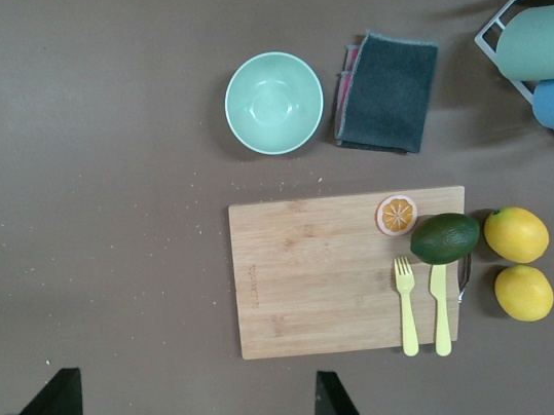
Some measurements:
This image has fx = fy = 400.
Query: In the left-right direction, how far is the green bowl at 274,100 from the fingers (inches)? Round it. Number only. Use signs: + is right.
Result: 3
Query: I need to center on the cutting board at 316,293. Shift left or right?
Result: right
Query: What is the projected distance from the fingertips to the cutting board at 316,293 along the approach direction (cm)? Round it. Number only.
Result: 41
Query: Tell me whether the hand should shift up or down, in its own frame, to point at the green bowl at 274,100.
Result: up
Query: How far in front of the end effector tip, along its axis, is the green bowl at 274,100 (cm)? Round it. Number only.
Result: 38
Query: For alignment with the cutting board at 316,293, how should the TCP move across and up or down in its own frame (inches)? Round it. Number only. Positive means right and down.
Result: (6, 3)
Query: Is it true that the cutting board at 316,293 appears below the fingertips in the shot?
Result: no
